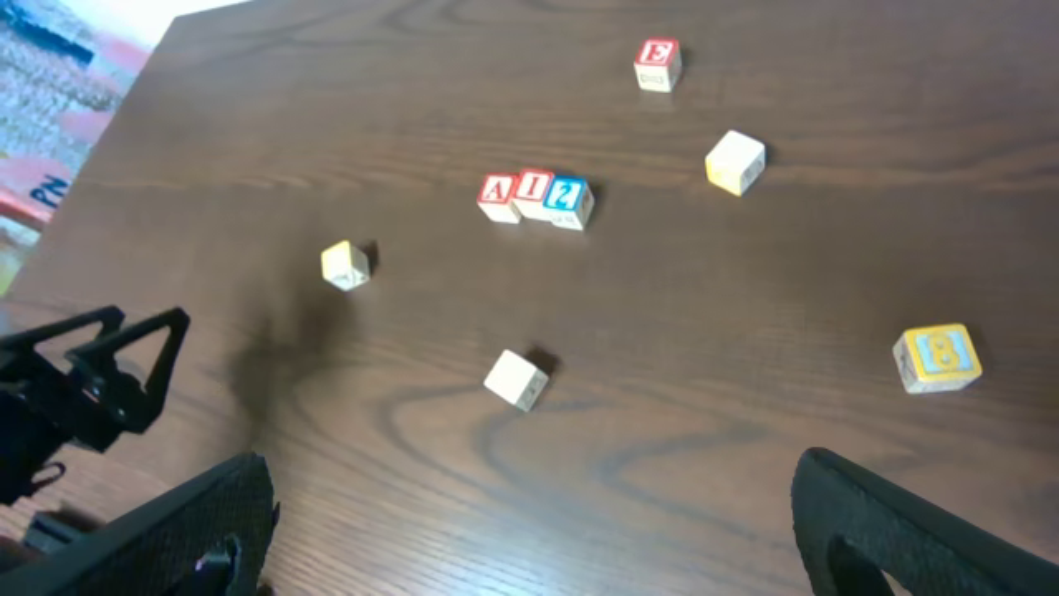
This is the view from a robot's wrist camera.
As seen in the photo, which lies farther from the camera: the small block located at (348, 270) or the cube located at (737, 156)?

the small block

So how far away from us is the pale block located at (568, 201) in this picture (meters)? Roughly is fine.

0.43 meters

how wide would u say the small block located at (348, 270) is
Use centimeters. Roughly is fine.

4 centimeters

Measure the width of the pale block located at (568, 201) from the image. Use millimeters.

41 millimeters

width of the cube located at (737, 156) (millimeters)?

38 millimeters

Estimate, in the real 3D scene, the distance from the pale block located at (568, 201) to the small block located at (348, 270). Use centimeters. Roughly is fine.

21 centimeters

